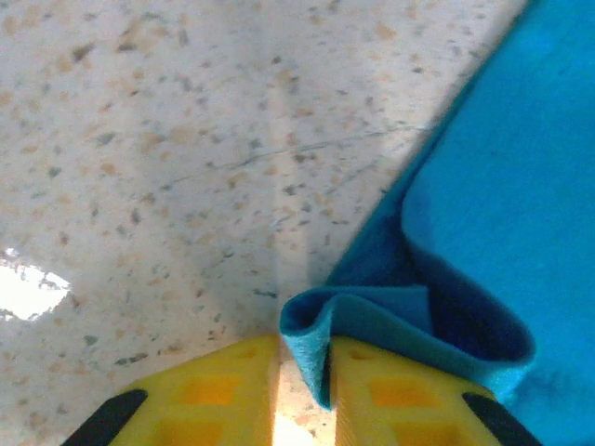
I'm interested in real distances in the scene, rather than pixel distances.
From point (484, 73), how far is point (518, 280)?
6.1 centimetres.
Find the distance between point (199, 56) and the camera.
8.0 centimetres.
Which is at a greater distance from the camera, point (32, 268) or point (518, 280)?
Point (518, 280).
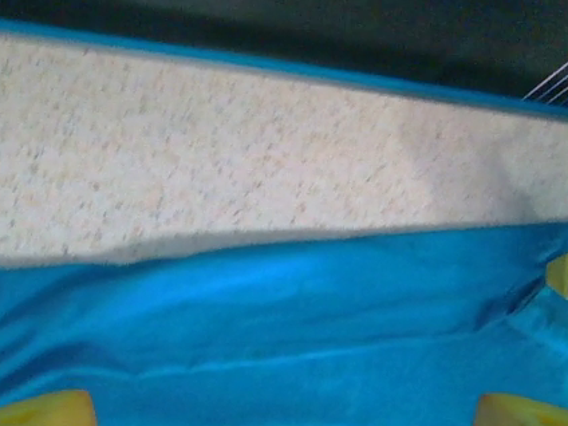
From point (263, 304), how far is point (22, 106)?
19.8 centimetres.
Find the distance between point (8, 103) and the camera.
32.4 centimetres.
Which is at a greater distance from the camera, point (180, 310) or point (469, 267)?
Point (469, 267).
